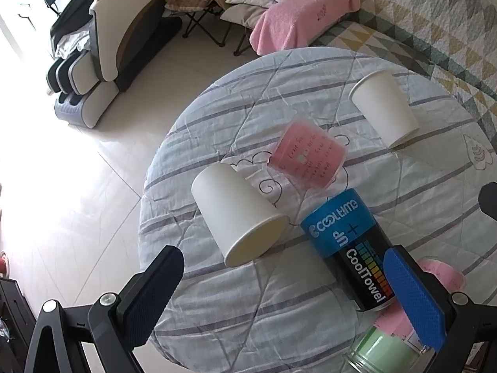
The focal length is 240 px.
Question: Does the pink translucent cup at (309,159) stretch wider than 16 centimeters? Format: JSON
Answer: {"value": false}

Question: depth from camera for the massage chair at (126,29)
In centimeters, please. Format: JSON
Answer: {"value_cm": 102.8}

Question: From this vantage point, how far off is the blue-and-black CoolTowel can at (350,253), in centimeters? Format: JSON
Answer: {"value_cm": 19.3}

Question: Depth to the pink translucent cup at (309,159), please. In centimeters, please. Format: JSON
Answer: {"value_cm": 23.7}

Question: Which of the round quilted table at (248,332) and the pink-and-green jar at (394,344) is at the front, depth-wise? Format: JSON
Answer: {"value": "pink-and-green jar"}

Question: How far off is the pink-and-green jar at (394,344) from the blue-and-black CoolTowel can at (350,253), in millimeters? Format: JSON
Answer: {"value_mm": 95}

